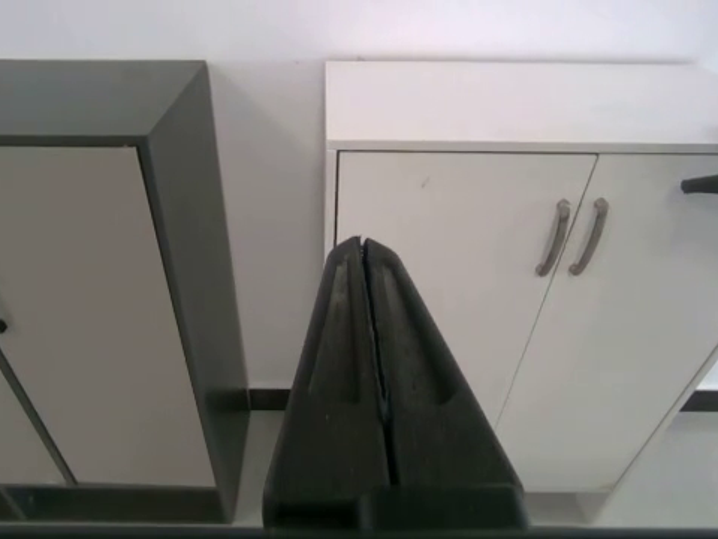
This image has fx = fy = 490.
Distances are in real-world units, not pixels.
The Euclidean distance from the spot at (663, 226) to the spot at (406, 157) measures 11.0 inches.
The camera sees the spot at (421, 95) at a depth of 21.7 inches.
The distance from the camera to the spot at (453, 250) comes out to 20.8 inches.
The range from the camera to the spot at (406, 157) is 18.1 inches.
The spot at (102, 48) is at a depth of 25.0 inches.
